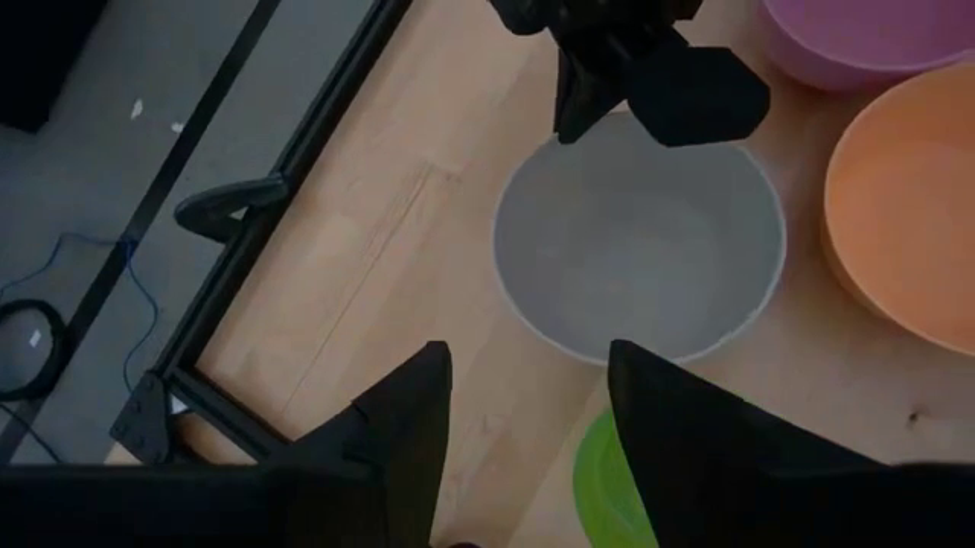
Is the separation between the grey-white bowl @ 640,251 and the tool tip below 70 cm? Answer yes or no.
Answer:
Yes.
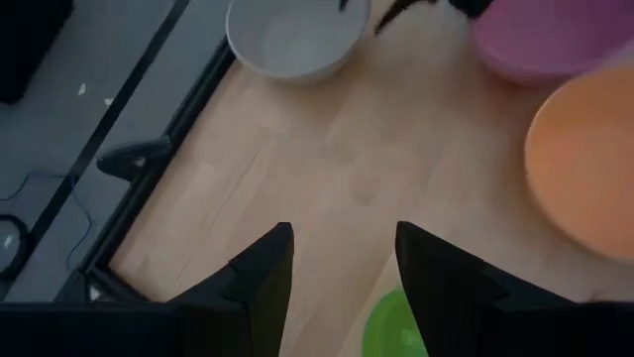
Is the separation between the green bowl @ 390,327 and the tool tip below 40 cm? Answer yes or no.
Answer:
Yes.
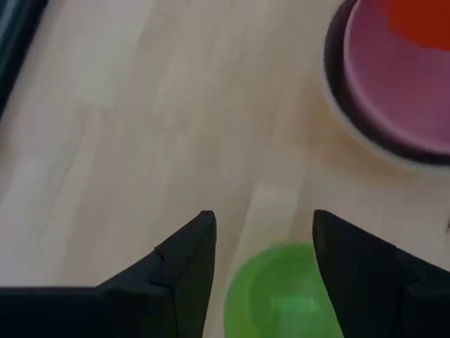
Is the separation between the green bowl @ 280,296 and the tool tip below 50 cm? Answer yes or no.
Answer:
Yes.
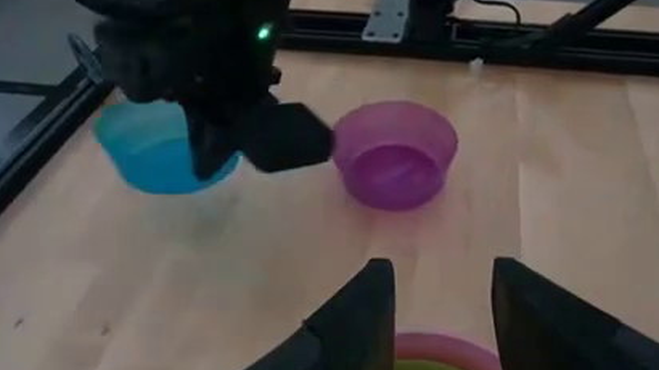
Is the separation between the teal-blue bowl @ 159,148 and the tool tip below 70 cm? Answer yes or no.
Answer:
Yes.
